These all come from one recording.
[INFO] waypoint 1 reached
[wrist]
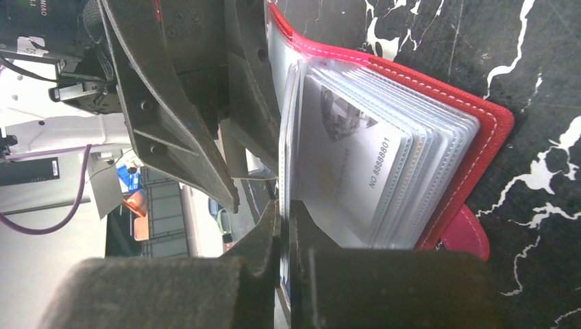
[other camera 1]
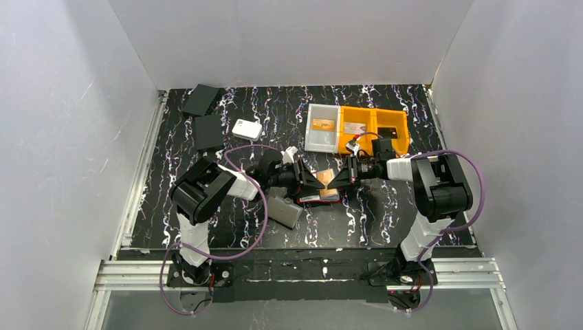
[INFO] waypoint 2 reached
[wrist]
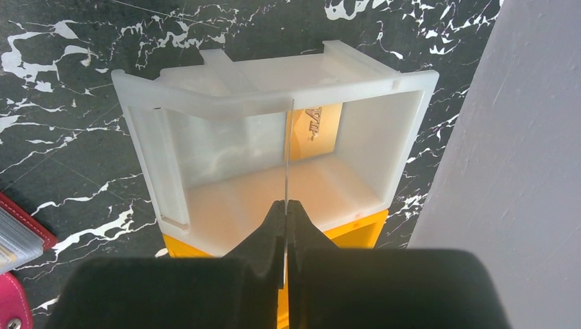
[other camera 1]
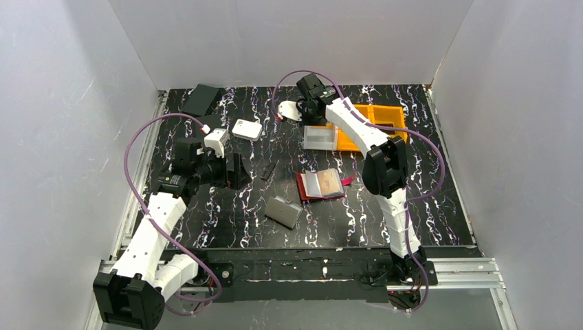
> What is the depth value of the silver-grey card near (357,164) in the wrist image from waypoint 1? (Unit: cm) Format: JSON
{"answer_cm": 11.3}
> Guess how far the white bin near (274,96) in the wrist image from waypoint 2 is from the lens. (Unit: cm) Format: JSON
{"answer_cm": 14.0}
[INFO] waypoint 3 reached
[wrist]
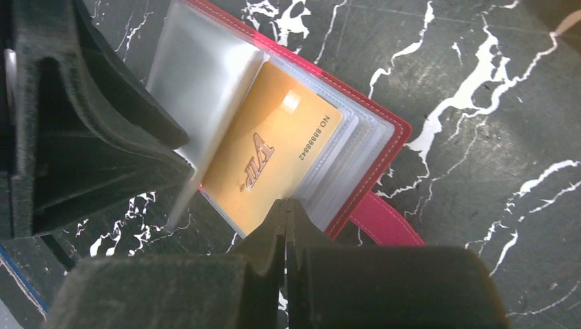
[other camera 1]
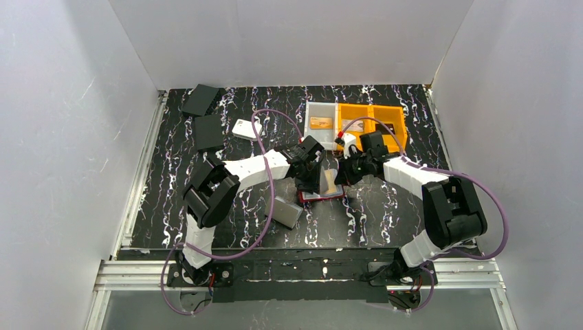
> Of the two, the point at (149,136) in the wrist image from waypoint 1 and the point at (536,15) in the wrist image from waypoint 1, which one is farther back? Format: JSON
{"answer": "point at (149,136) in the wrist image from waypoint 1"}
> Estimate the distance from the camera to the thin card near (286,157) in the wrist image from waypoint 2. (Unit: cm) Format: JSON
{"answer_cm": 26.7}
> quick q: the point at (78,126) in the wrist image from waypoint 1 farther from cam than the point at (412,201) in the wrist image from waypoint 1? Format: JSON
{"answer": true}
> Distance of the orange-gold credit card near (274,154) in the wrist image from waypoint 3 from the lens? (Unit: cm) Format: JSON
{"answer_cm": 15.4}
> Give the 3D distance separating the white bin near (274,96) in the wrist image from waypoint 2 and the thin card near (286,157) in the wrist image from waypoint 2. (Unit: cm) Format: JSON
{"answer_cm": 13.0}
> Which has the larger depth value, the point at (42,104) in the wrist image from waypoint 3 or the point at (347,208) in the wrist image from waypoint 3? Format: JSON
{"answer": "point at (347,208) in the wrist image from waypoint 3"}
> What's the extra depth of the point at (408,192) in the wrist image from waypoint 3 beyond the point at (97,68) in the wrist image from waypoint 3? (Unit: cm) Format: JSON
{"answer_cm": 4.0}
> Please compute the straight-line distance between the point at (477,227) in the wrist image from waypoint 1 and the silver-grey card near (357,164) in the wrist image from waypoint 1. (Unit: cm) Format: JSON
{"answer_cm": 5.3}
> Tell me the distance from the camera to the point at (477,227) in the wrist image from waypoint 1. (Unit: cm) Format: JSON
{"answer_cm": 11.4}
